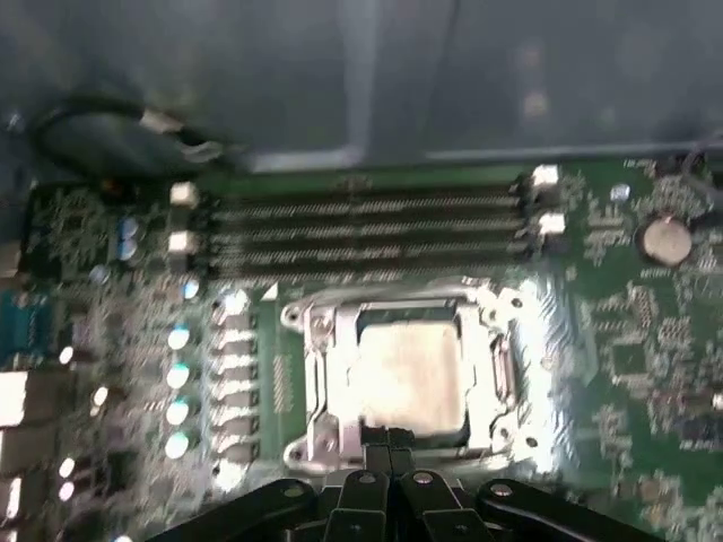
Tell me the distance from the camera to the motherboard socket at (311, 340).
around 18.6 cm

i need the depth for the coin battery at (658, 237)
around 19.2 cm

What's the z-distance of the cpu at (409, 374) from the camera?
around 17.9 cm

